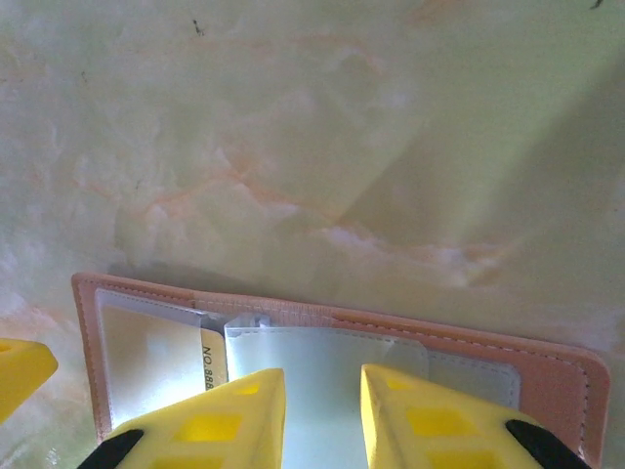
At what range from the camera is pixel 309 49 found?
0.09 metres

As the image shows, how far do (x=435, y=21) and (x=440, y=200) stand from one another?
0.121ft

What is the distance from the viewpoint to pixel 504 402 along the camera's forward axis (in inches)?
3.30

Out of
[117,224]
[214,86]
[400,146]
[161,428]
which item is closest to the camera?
[161,428]

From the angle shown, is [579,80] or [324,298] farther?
[324,298]

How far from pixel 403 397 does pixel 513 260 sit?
0.04 m

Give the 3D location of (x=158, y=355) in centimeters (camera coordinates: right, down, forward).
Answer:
(-5.1, 3.9, 12.4)

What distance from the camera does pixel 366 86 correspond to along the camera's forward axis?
86 millimetres

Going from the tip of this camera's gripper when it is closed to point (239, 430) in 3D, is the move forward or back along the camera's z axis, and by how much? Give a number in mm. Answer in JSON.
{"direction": "back", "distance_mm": 28}

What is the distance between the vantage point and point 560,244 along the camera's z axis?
7.4 cm

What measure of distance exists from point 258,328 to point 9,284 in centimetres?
14.9

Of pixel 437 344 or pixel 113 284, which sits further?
pixel 113 284

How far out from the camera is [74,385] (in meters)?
0.17

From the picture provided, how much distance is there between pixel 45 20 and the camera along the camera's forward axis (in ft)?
0.44

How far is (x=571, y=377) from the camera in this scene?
7.6 cm

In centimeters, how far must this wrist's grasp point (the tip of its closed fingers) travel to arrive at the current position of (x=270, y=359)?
1.7

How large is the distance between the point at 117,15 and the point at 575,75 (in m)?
0.13

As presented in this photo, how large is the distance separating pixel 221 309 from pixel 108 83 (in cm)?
8.3

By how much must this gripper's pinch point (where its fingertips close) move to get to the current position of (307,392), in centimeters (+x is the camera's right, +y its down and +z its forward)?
(-0.4, 0.5, 0.7)

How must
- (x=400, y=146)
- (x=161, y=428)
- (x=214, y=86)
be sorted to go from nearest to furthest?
(x=161, y=428), (x=400, y=146), (x=214, y=86)

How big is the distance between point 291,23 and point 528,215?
7.0cm

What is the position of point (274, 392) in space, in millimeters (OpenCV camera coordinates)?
(-8, 32, 78)

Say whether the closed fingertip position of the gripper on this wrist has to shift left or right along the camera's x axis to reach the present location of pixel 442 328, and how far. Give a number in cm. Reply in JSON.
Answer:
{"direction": "right", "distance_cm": 2.8}

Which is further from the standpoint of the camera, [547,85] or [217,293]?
[217,293]

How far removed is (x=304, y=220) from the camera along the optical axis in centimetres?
9.9

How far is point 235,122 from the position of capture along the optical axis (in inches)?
4.09

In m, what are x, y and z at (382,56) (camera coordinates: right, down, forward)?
(0.015, -0.039, 0.083)
